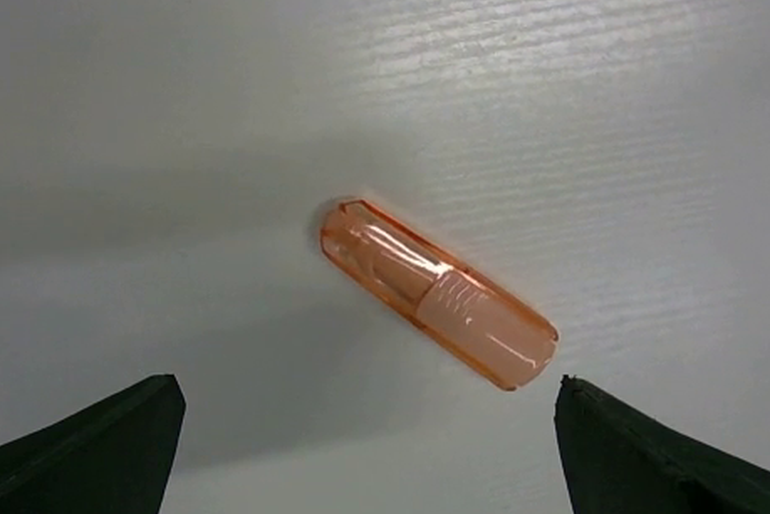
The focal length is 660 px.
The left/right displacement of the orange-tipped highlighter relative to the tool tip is 32 millimetres right.
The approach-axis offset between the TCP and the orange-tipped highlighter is 49 millimetres.
